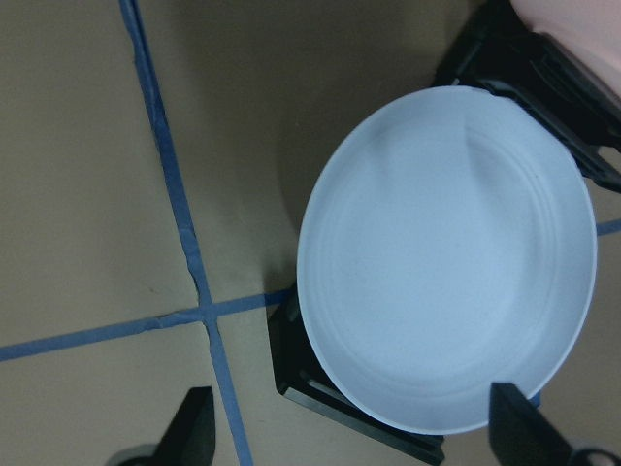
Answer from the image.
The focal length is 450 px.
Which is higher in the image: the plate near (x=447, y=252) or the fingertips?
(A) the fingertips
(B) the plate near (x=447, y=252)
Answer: B
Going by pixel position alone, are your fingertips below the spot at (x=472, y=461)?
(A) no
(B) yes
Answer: A
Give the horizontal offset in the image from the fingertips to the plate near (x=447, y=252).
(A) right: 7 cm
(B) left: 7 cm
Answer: A
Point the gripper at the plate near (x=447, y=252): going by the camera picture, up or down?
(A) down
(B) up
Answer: B
